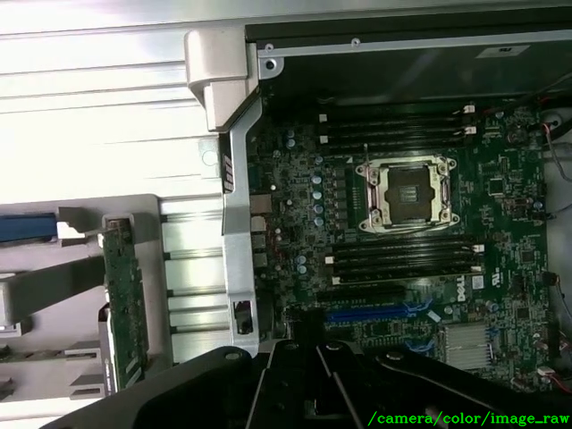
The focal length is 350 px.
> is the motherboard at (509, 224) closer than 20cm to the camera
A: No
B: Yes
A: No
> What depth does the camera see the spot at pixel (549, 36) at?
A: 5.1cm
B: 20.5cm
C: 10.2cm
B: 20.5cm
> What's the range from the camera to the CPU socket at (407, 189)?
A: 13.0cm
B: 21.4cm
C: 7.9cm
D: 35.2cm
D: 35.2cm
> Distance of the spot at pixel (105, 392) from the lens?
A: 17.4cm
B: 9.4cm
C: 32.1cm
C: 32.1cm
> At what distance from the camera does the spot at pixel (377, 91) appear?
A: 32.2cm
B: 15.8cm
A: 32.2cm
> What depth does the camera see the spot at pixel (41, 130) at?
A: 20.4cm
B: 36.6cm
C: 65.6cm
B: 36.6cm
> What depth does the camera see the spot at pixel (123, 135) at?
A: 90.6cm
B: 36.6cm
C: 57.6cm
B: 36.6cm
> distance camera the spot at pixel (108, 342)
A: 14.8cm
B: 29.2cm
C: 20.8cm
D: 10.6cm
B: 29.2cm
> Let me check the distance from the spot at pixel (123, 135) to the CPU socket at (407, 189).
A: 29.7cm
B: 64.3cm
A: 29.7cm
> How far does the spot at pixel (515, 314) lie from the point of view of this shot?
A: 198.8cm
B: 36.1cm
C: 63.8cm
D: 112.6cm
B: 36.1cm
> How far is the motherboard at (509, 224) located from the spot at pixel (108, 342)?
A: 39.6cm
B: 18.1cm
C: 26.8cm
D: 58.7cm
A: 39.6cm
